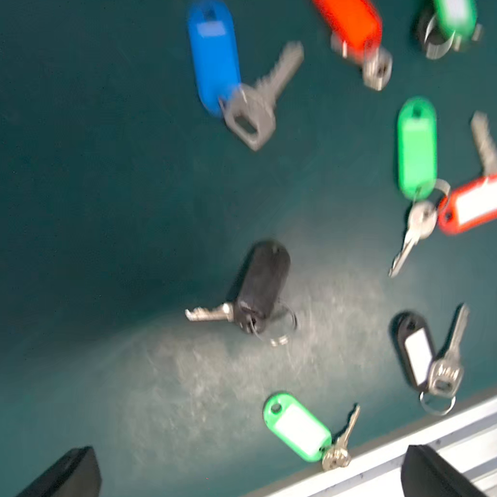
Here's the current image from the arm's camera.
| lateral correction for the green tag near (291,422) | Right. |
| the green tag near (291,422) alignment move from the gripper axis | Right by 2.5 centimetres / down by 7.9 centimetres. |
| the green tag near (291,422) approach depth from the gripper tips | 6.8 centimetres. |
